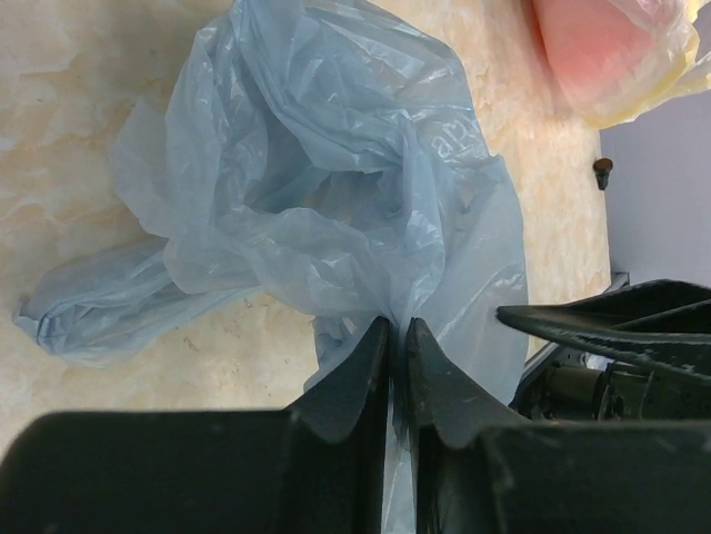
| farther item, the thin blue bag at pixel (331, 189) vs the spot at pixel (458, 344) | The thin blue bag at pixel (331, 189) |
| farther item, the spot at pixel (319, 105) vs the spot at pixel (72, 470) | The spot at pixel (319, 105) |
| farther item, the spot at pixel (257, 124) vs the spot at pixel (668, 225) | The spot at pixel (668, 225) |
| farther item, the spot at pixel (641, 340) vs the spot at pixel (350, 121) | The spot at pixel (350, 121) |
